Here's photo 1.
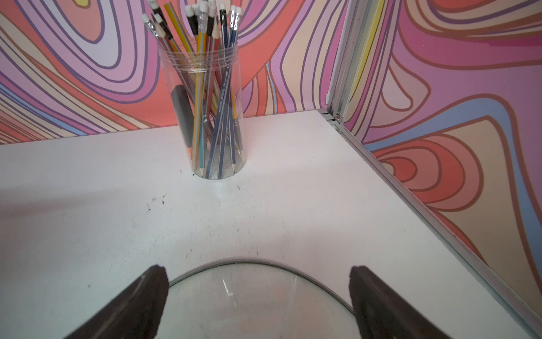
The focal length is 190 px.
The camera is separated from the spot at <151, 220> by 8.9 in.
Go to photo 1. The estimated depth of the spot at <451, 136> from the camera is 9.4 in.
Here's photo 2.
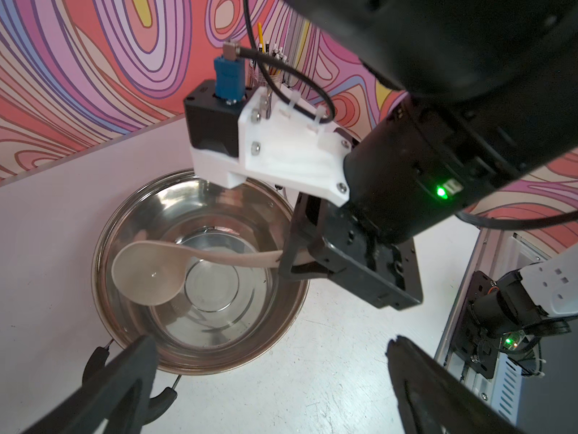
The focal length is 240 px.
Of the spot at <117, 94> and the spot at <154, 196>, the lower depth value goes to the spot at <154, 196>.
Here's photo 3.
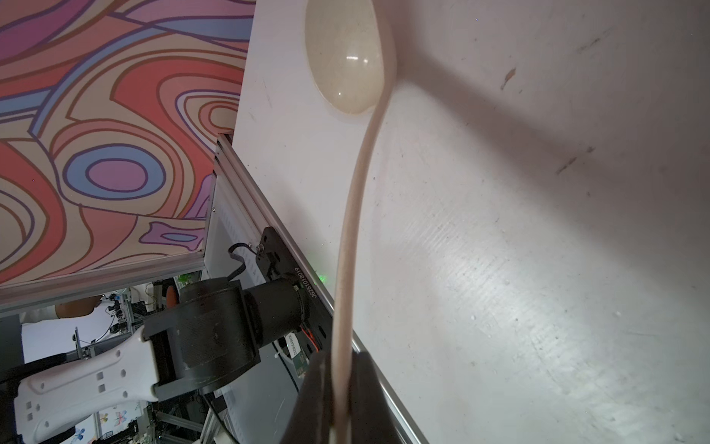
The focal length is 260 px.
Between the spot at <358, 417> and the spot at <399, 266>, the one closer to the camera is the spot at <358, 417>.
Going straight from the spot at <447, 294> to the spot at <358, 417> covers 5.8 in.
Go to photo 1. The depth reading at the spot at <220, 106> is 9.4 in.
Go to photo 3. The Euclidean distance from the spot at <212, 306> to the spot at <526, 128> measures 10.9 in.
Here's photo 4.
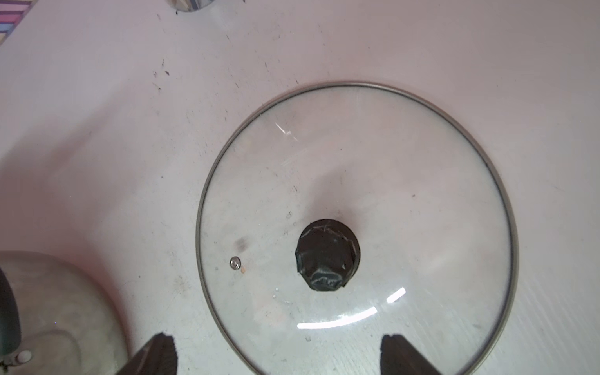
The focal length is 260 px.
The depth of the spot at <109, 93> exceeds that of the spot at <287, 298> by 2.5 in.
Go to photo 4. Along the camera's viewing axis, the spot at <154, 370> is 3.0 in out.
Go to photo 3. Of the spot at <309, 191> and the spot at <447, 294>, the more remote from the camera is the spot at <309, 191>.
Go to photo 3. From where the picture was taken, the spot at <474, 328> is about 7.3 in away.
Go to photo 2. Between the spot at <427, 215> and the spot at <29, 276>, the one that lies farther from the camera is the spot at <29, 276>.
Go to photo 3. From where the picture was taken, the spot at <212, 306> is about 9.3 in away.
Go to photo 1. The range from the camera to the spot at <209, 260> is 7.6 in.
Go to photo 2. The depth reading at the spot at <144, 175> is 18.6 in.
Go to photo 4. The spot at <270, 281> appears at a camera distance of 8.8 in.
